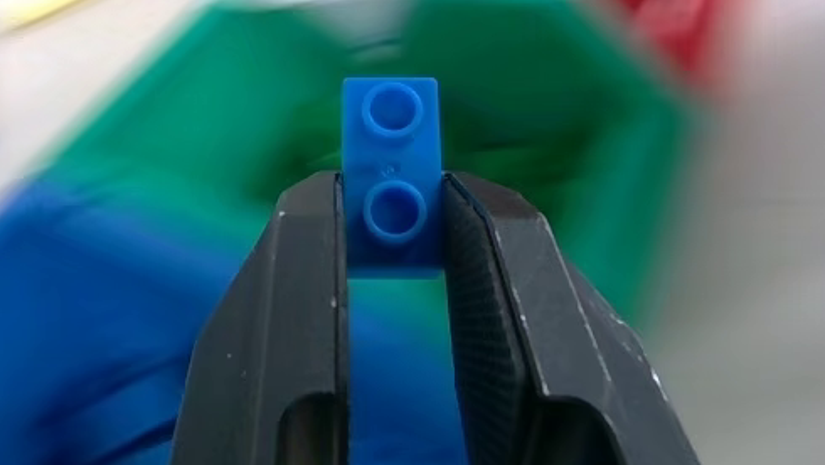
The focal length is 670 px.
### need width of the small blue block
Use meters.
0.014 m

### how long is the small blue block actually, not in the image
Use meters.
0.029 m

